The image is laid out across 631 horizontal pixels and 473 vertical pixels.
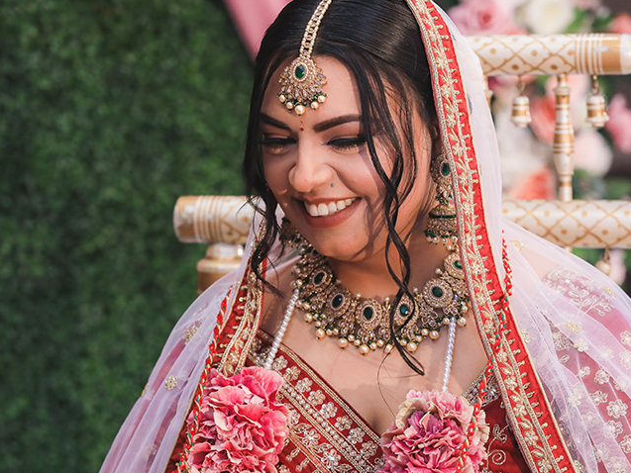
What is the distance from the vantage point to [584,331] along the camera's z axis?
142cm

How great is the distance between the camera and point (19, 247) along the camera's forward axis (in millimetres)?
2915

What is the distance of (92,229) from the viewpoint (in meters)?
2.99

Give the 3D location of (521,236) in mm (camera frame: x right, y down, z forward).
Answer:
(387, -1, 1590)

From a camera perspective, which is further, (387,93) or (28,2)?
(28,2)

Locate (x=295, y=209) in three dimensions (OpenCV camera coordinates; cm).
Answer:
(-3, -4, 136)

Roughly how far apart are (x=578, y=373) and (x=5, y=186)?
214 centimetres

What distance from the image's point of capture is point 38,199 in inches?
115

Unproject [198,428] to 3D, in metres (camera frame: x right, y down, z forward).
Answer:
(-0.20, 0.32, 1.44)

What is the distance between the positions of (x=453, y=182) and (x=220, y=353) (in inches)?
20.3

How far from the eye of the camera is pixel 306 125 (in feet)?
4.24

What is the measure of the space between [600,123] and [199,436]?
3.67ft

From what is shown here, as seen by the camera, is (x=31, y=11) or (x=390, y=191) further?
(x=31, y=11)

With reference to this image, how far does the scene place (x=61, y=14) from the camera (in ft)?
9.35

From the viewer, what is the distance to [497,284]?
1355 millimetres

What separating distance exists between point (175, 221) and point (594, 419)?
1.10 metres

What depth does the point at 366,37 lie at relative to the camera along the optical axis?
1293 mm

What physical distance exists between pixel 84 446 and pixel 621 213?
2125 millimetres

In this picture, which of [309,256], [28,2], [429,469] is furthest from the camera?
[28,2]

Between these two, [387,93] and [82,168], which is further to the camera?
[82,168]

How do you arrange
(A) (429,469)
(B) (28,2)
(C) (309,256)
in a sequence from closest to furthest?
(A) (429,469), (C) (309,256), (B) (28,2)

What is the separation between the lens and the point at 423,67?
1342mm

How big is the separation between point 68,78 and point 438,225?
186cm
